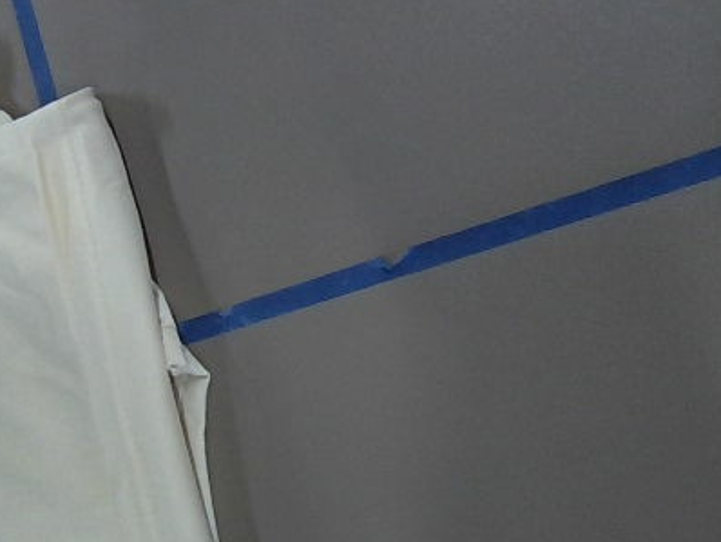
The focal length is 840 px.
Input: Distance from camera: which is greater, the spot at pixel [566, 19] or the spot at pixel [40, 77]?
Output: It's the spot at pixel [40, 77].
Input: How far apart are the spot at pixel [566, 19] and the spot at pixel [40, 77] in real space, point to point? No need to be exact.
Output: My estimate is 23 centimetres.
Input: checking depth order, the spot at pixel [689, 80] or the spot at pixel [276, 372] nearer the camera?
Output: That would be the spot at pixel [689, 80].
Input: Please compute the straight-line distance between the spot at pixel [281, 303] and the spot at pixel [689, 80]. No need to be exact.
Output: It comes to 17 centimetres.
Input: Please tell me the depth of the spot at pixel [281, 303] as seen from the camera. No need to be exact.
Output: It's about 34 centimetres away.
Input: What's the z-distance of the spot at pixel [712, 263] from the camera? No need to be exact.
Output: Its depth is about 29 centimetres.
